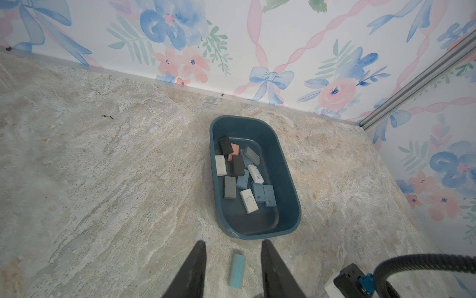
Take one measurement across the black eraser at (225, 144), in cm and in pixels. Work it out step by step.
Real size ≈ 4.5 cm
Edge pixels: (223, 136), (228, 154)
Apparent size = √((228 − 223)² + (154 − 136)²) = 19 px
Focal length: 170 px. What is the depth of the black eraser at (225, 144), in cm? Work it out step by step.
Depth = focal length × real size ÷ apparent size = 170 × 4.5 ÷ 19 = 40.3 cm
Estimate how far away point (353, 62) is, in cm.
51.5
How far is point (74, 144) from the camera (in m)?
0.308
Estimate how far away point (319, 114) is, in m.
0.676
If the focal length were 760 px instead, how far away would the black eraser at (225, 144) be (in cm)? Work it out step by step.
Depth = focal length × real size ÷ apparent size = 760 × 4.5 ÷ 19 = 180.0 cm
